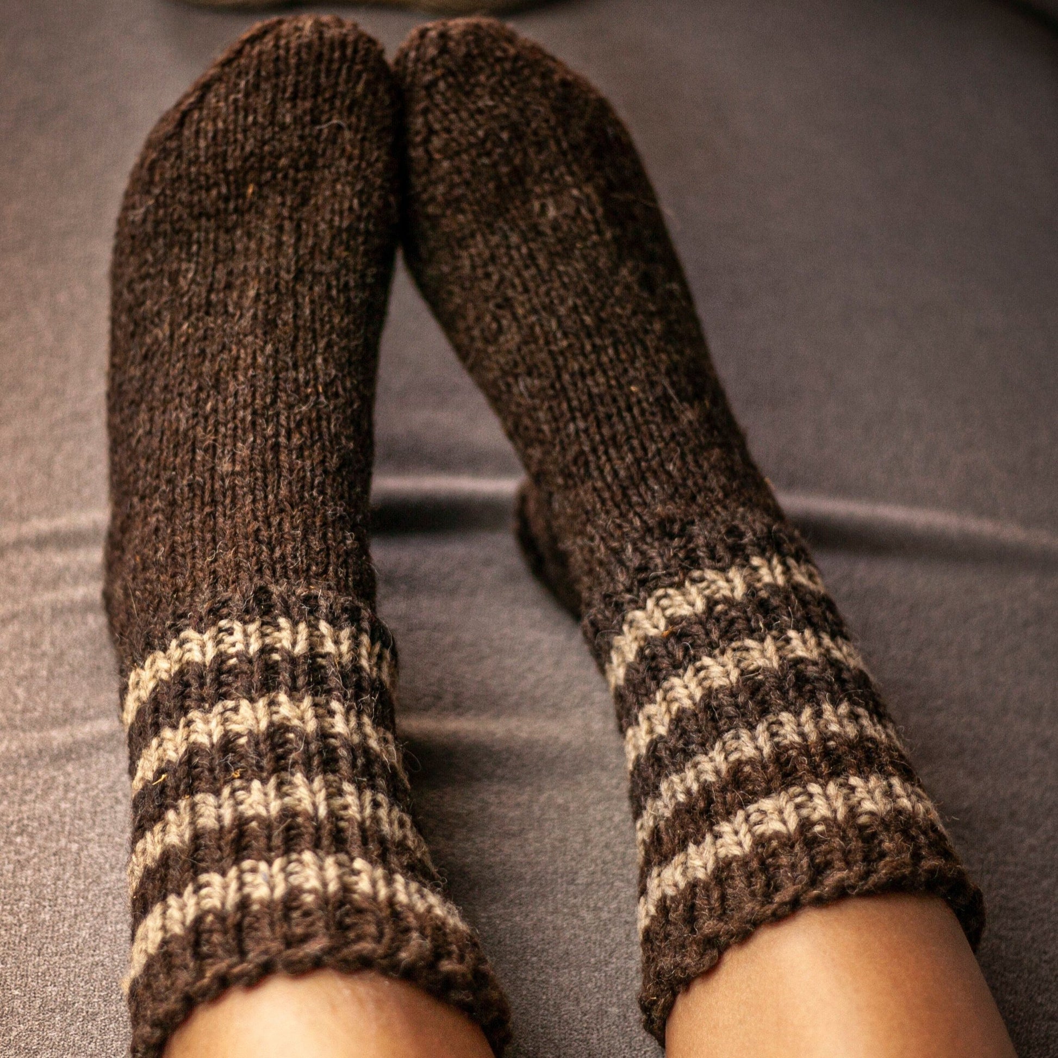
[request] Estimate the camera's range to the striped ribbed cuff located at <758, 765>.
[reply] It's roughly 460 mm from the lens.
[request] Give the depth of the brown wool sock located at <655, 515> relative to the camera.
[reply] 522 mm or so.
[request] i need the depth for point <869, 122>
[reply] Around 739 mm.
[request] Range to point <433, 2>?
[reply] It's about 718 mm away.
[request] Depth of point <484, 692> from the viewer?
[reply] Depth: 551 mm.
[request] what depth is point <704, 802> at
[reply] Approximately 465 mm.
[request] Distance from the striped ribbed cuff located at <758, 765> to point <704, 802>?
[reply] Roughly 20 mm in a straight line.
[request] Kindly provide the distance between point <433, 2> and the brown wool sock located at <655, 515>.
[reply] Around 319 mm, point to point.
